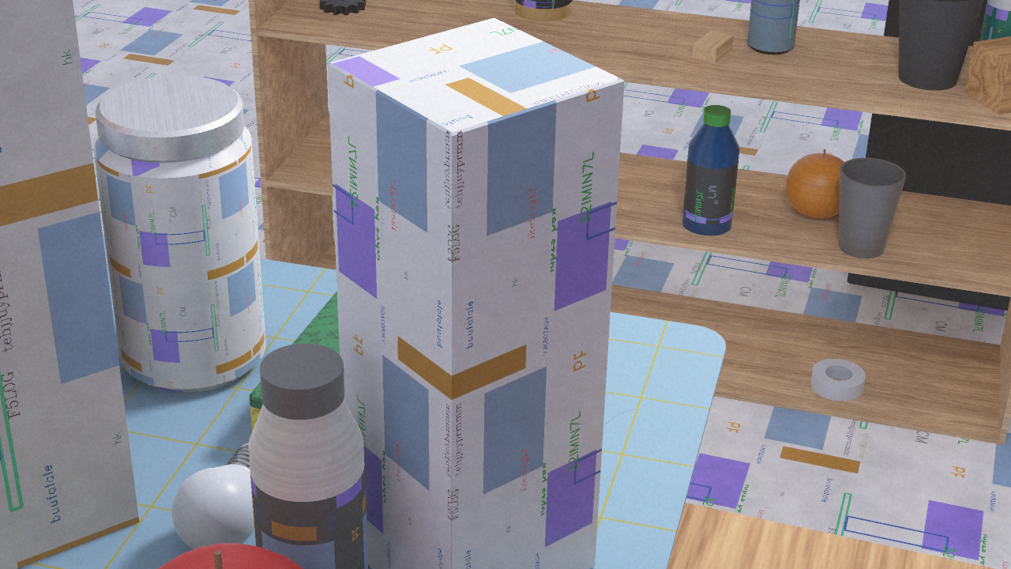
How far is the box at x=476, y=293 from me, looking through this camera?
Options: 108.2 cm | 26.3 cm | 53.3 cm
53.3 cm
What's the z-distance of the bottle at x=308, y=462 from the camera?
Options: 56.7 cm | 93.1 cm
56.7 cm
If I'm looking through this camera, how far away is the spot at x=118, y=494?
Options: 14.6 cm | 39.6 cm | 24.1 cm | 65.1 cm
65.1 cm
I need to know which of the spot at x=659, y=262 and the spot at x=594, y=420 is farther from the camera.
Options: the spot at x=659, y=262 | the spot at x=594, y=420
the spot at x=659, y=262
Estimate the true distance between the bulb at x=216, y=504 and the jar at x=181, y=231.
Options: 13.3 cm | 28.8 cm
13.3 cm
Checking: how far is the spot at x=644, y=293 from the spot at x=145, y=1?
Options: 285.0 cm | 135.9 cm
135.9 cm
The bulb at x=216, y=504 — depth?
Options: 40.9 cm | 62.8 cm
62.8 cm
